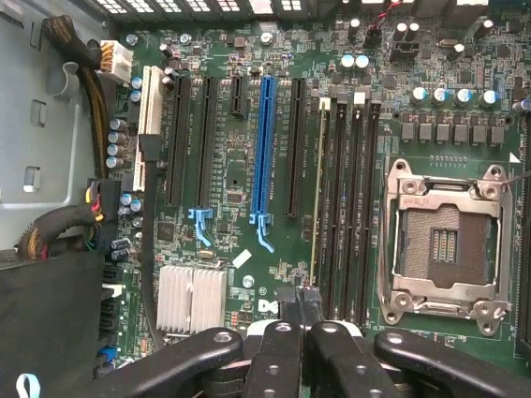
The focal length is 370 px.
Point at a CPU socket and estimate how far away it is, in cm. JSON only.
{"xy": [447, 233], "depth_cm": 22.5}
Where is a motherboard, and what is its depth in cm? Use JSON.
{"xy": [339, 164], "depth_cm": 23.5}
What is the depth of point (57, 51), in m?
0.22
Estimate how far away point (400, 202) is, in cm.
22.7
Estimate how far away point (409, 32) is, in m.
0.23
